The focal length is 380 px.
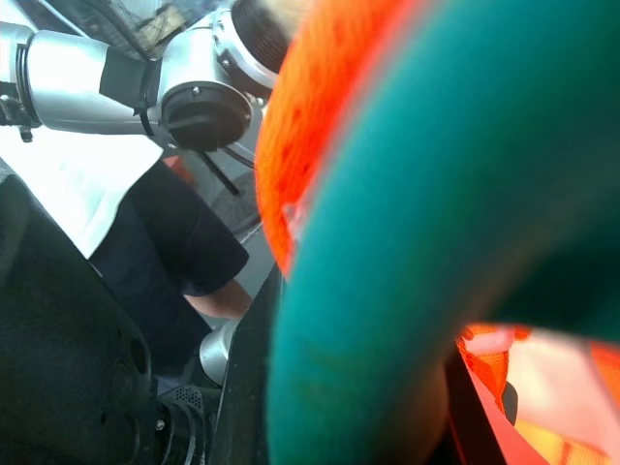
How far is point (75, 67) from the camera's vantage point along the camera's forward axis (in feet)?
0.91

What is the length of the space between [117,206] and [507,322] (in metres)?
0.54

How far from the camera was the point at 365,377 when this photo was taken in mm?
57

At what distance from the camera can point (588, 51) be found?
4.5cm

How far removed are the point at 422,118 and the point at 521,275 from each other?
3.1 cm

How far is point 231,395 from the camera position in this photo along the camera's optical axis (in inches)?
2.50

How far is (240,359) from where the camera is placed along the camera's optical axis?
0.222 ft

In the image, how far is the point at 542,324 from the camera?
2.64 inches

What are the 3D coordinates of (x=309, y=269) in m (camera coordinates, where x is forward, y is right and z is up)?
(0.058, 0.001, -0.006)

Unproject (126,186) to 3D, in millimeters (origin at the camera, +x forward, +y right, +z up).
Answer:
(516, -242, 62)

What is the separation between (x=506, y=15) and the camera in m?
0.05

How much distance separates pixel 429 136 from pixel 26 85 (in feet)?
1.07

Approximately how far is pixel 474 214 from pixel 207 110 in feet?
0.84

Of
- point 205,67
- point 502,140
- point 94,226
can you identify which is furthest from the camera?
point 94,226

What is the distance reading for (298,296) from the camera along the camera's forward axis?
5.9 centimetres

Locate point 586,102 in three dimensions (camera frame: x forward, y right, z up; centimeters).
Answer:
(4.8, 3.6, 1.7)

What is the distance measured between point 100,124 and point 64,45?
6.0 cm

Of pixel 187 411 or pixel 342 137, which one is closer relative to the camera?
pixel 342 137

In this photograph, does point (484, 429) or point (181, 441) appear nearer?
point (484, 429)

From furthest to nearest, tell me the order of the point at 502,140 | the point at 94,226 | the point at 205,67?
1. the point at 94,226
2. the point at 205,67
3. the point at 502,140

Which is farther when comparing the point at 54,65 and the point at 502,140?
the point at 54,65

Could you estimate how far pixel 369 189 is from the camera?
2.13 inches

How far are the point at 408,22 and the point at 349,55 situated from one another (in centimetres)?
2.0
